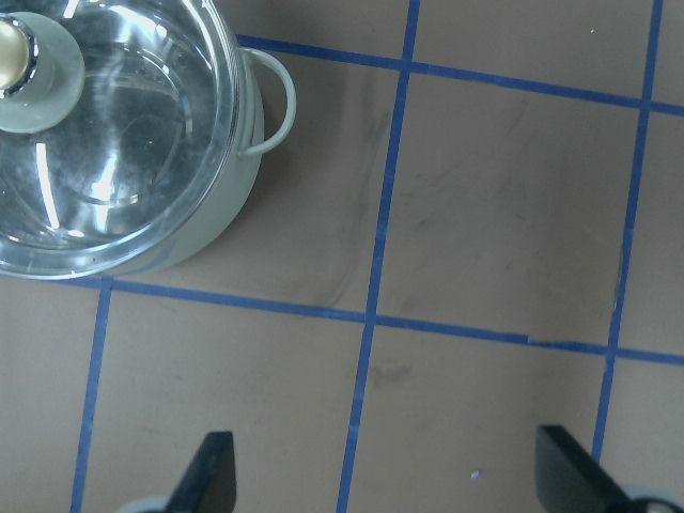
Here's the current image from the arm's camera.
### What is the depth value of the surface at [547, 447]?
13.7 cm.

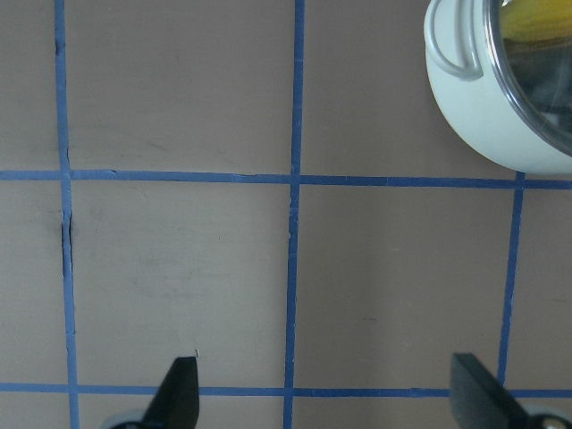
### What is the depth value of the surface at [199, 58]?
41.8 cm.

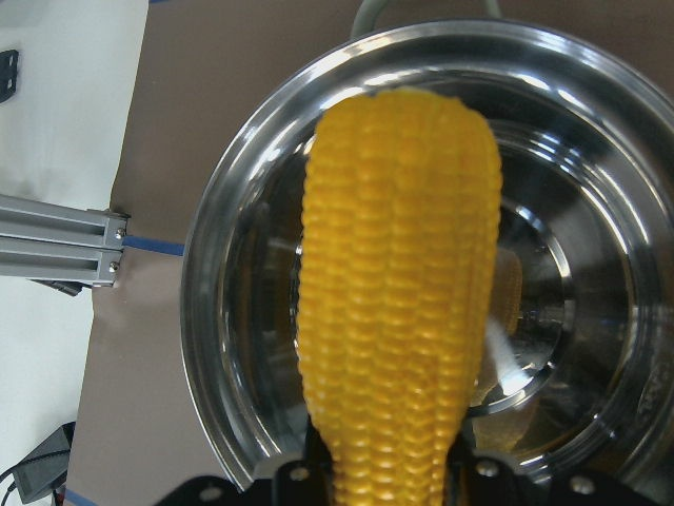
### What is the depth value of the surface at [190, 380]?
24.5 cm.

